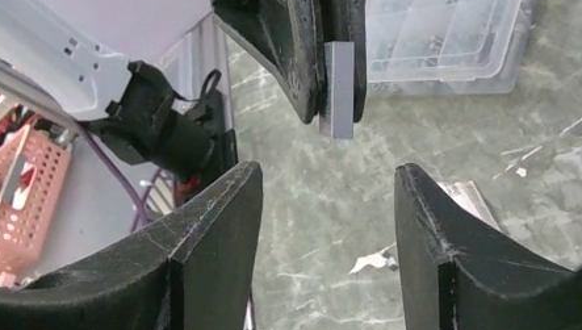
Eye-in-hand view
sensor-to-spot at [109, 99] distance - 55 cm
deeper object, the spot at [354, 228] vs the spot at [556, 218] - the spot at [354, 228]
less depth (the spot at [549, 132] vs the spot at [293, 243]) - the spot at [549, 132]
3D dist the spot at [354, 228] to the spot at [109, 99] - 26 cm
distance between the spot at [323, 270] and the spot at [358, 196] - 7 cm
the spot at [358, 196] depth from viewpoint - 48 cm
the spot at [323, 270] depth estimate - 47 cm
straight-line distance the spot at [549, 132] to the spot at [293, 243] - 24 cm
